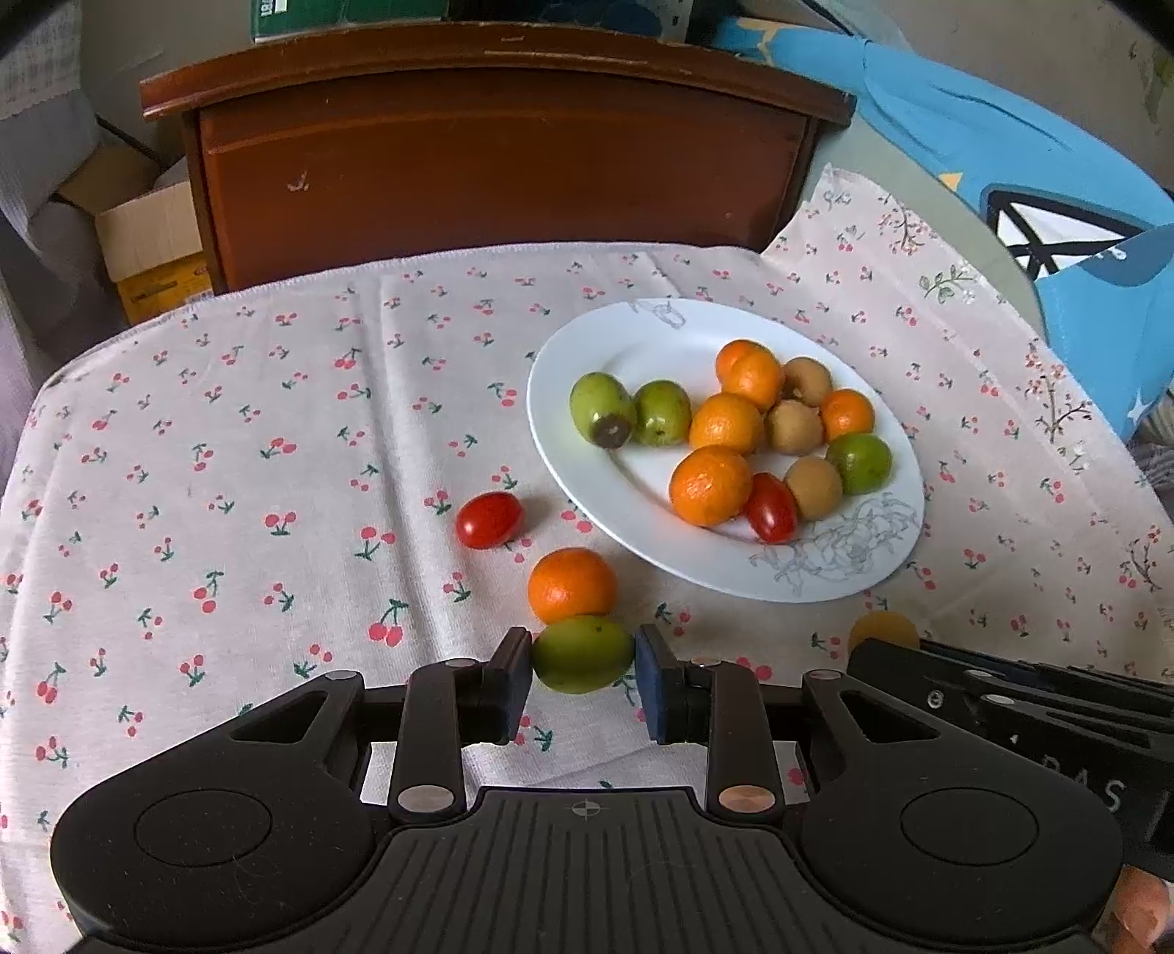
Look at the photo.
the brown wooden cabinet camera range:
0.290 m
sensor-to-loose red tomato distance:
0.197 m
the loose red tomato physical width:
0.025 m
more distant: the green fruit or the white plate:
The white plate
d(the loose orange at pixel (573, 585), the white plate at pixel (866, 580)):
0.122 m
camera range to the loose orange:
0.172 m
